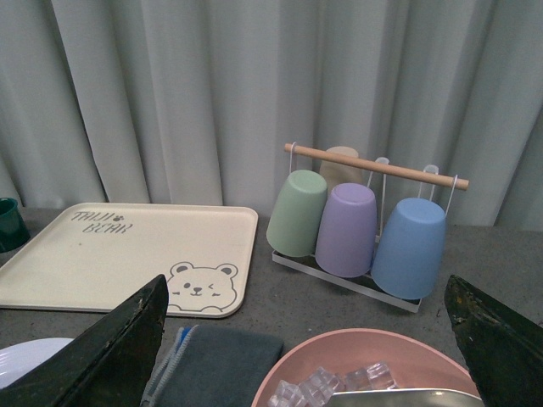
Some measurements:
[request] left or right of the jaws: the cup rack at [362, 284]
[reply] right
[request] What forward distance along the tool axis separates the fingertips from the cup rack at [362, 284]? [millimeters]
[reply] 285
